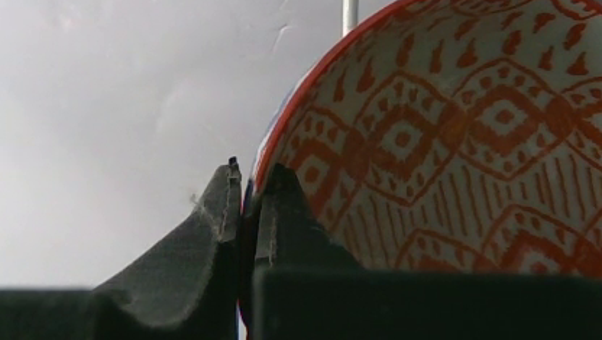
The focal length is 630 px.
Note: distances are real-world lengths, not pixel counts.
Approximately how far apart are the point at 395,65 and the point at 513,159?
1.81 inches

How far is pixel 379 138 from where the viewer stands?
16.9 centimetres

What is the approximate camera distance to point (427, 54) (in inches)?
6.29

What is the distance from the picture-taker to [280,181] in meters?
0.13

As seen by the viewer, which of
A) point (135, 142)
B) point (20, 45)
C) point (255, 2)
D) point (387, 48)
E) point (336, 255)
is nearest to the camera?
point (336, 255)

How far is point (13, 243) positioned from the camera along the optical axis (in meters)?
0.67

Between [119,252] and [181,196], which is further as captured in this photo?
[119,252]

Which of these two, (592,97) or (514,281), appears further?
(592,97)

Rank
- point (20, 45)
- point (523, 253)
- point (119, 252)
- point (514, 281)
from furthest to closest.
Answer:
1. point (119, 252)
2. point (20, 45)
3. point (523, 253)
4. point (514, 281)

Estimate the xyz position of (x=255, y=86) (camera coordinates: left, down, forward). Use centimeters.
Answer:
(3.9, -7.2, 53.4)

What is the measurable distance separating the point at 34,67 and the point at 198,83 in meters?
0.15

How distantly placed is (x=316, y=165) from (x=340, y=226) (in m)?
0.02

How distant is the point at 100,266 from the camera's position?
0.68 m

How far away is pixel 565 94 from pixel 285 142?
80 millimetres

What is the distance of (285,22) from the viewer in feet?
1.64

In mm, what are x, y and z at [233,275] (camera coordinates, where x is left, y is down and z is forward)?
(9, 14, 83)

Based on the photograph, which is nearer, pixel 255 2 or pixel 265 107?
pixel 255 2

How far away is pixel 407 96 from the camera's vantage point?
0.17 m

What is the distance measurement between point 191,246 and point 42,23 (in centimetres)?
48.7

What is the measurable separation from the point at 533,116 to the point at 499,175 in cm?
1.9

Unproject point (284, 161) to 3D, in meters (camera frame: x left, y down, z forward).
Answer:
(0.004, -0.002, 0.150)

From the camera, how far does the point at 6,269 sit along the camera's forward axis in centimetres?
69.3

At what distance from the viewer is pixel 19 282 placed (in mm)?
702
